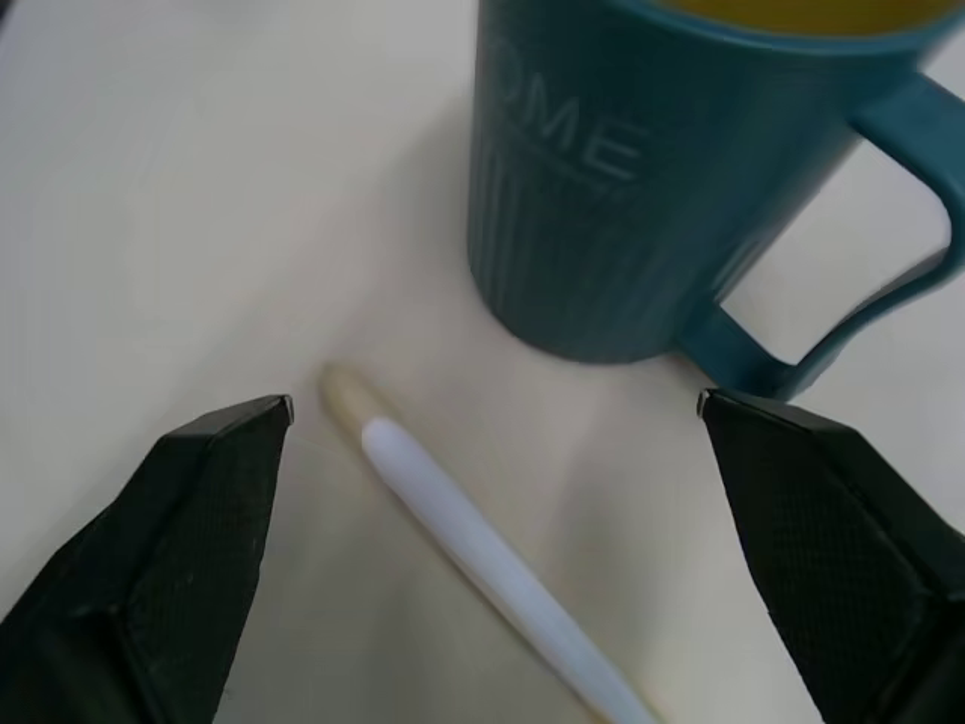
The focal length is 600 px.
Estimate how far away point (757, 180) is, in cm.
9.5
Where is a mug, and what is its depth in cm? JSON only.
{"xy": [662, 195], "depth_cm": 9.8}
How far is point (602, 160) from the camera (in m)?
0.096
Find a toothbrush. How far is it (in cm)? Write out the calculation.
Location: (483, 557)
Edge pixels: (460, 572), (501, 536)
Apparent span = √((501 − 460)² + (572 − 536)²) = 55 px
True span ≈ 1.2 cm
Depth = focal length × true span / apparent span = 600 × 1.2 / 55 = 13.1 cm
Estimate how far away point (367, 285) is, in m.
0.164
